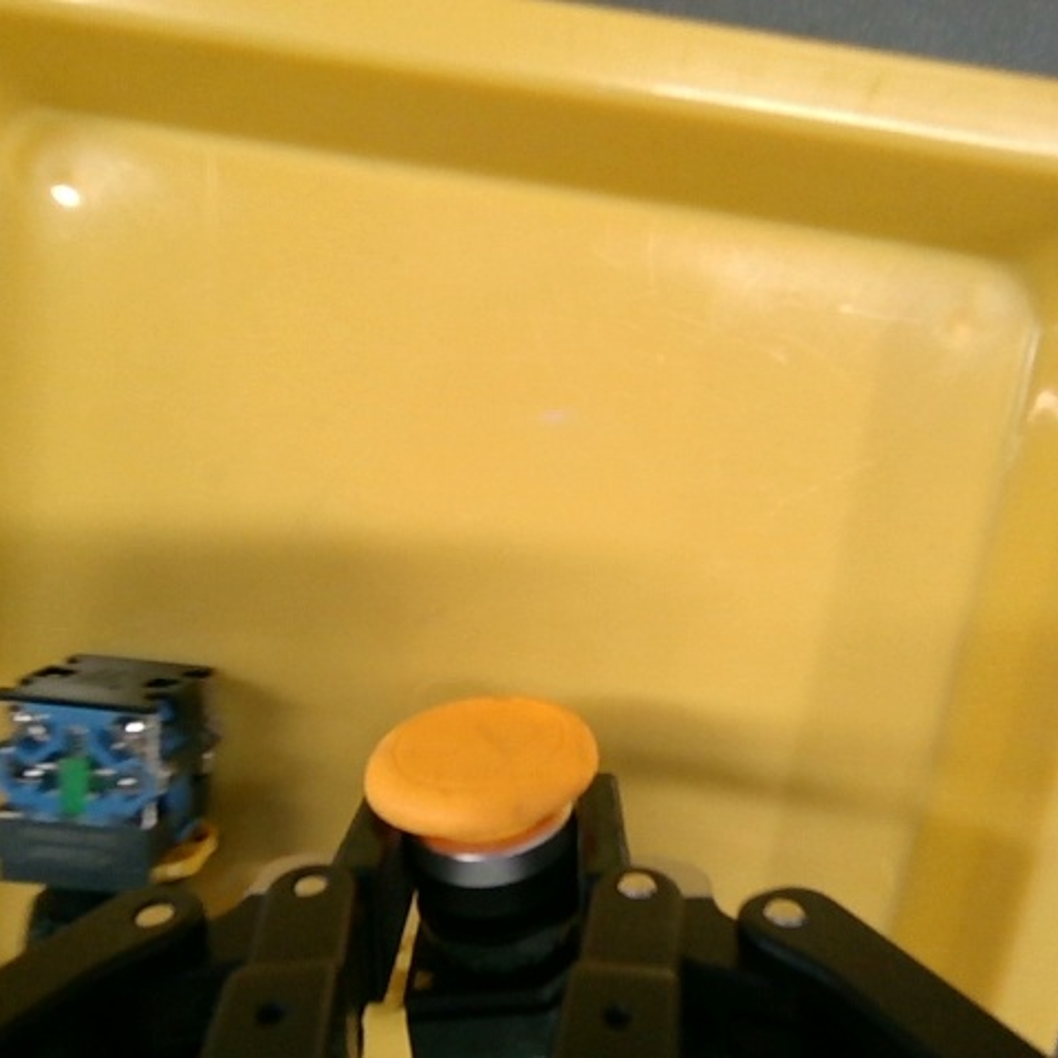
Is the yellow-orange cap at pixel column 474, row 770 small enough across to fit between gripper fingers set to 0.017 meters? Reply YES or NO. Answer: NO
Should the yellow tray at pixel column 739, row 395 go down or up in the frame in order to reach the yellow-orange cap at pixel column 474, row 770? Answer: down
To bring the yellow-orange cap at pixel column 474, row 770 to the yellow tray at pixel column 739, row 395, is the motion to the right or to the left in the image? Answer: right
